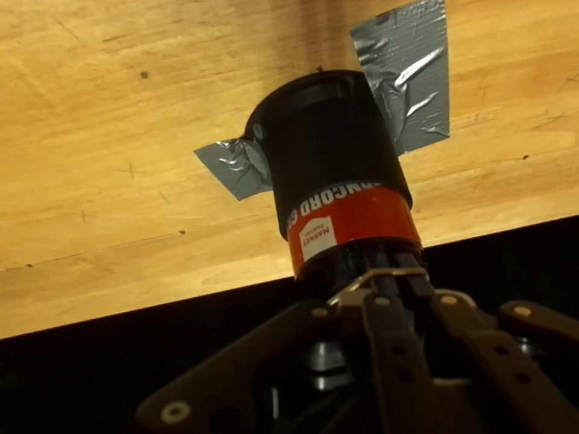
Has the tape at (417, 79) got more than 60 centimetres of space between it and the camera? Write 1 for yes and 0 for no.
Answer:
0
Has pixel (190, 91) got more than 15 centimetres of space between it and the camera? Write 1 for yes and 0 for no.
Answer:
1
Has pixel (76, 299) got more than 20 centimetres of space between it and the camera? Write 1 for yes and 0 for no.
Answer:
1
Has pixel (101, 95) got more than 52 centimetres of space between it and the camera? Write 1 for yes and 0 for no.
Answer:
0
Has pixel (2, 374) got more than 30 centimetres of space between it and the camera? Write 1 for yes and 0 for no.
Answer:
1
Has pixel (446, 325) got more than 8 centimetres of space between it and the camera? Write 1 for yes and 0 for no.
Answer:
1
